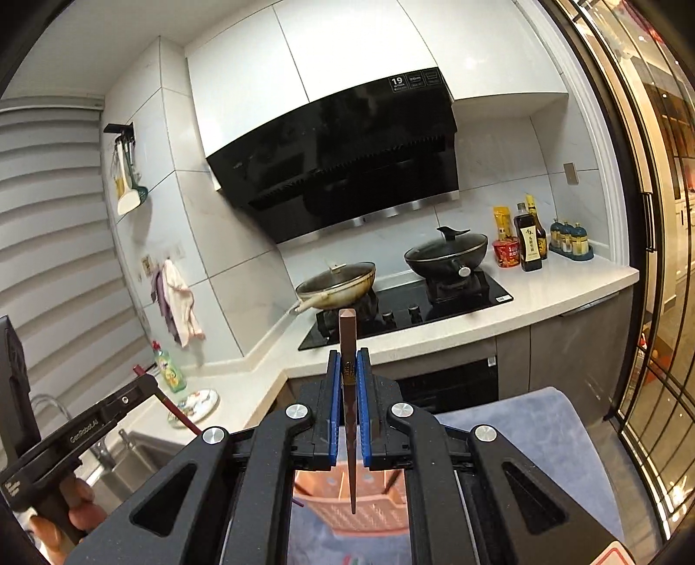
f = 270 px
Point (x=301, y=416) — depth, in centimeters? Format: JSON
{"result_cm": 7.5}
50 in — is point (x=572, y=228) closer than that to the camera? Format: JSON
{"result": true}
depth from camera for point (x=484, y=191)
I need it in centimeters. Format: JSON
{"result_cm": 108.7}
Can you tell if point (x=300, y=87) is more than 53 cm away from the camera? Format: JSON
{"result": true}
